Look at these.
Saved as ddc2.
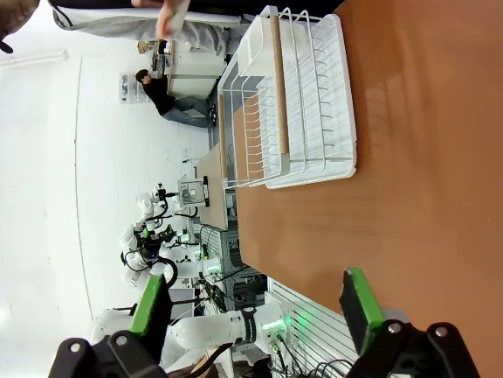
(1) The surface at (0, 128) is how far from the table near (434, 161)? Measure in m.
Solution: 6.53
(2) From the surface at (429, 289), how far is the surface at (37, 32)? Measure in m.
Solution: 6.07
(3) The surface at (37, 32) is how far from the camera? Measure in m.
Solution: 4.06
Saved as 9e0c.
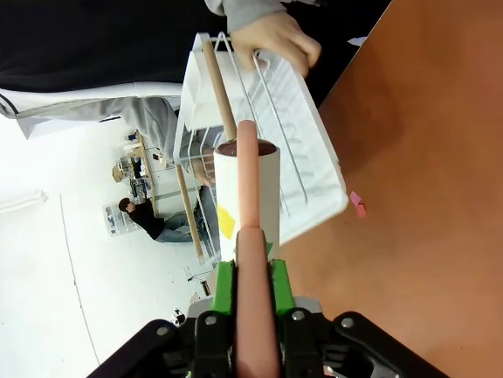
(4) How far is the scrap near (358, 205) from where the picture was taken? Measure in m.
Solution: 0.59
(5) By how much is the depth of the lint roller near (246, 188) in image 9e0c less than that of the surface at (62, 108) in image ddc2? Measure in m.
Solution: 4.80
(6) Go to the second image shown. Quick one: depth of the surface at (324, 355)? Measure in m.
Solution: 0.10
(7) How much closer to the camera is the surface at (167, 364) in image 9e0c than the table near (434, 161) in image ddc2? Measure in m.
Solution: 0.28
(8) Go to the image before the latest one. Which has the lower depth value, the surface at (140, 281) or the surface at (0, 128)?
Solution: surface at (140, 281)
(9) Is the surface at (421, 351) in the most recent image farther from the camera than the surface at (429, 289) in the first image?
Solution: Yes.
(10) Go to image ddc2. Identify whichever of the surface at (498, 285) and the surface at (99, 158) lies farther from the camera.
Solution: surface at (99, 158)
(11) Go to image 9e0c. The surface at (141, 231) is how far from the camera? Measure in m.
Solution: 5.55
